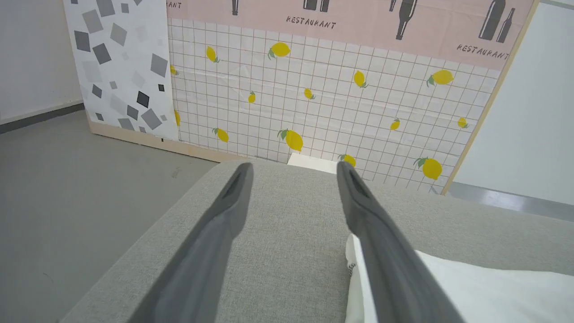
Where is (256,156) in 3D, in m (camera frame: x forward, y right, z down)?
(1.067, -0.141, 0.016)

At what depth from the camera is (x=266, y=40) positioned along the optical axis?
2.749ft

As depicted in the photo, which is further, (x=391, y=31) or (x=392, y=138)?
(x=392, y=138)

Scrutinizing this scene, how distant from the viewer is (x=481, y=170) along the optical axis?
106.5 cm

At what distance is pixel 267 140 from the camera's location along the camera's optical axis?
3.346 feet

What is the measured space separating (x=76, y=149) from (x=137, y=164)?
0.387 meters

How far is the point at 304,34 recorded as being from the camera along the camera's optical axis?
0.806 meters

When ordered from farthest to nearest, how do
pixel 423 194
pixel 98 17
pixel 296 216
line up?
1. pixel 98 17
2. pixel 423 194
3. pixel 296 216

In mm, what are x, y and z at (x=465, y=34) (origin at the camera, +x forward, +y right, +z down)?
(710, 601, -399)

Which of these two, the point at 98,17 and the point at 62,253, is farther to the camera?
the point at 98,17

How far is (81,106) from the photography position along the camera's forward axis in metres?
1.464

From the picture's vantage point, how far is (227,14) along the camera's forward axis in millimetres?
824

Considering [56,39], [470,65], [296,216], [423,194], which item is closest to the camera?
[296,216]

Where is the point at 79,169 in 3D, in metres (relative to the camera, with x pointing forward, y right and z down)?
(0.979, -0.950, 0.074)

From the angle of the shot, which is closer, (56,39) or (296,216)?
(296,216)

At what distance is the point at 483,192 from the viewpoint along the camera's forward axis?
1.104 m

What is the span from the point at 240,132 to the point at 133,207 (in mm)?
518

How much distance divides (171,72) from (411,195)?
3.348ft

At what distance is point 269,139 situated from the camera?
101.8cm

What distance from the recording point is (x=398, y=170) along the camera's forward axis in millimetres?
952

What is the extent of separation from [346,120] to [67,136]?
1536 millimetres

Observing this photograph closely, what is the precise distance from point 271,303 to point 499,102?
1.234 m

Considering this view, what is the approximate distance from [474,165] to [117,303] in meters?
1.395
